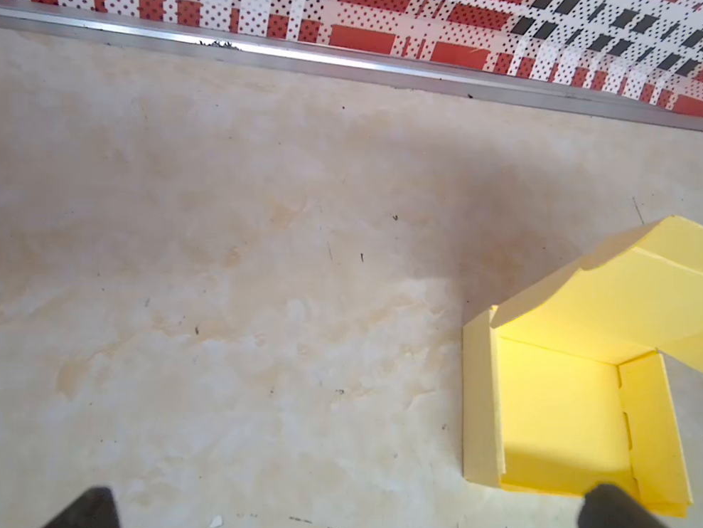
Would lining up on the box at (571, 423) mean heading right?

Yes

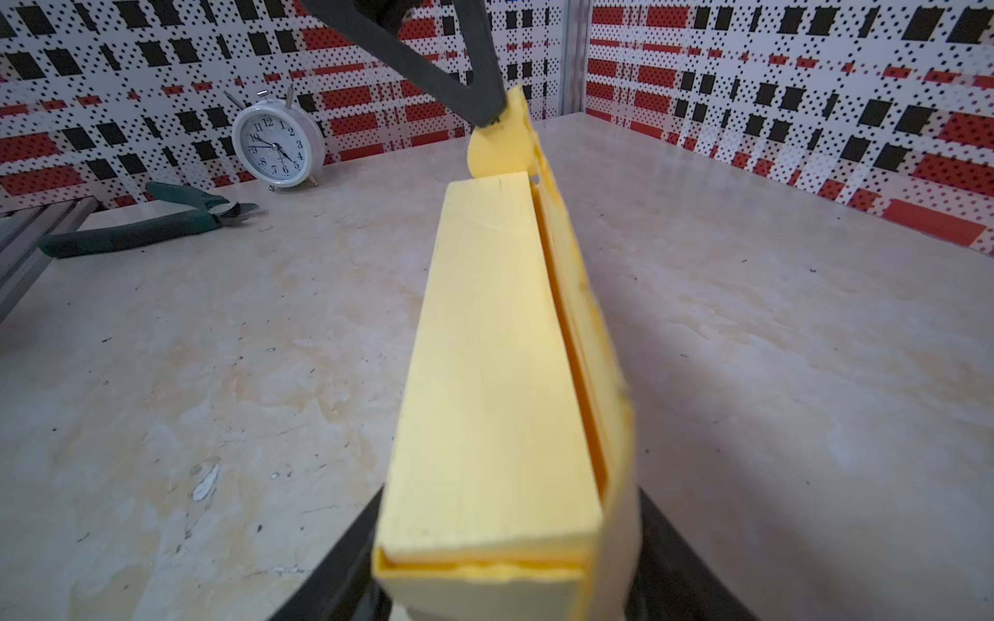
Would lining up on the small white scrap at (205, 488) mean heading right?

No

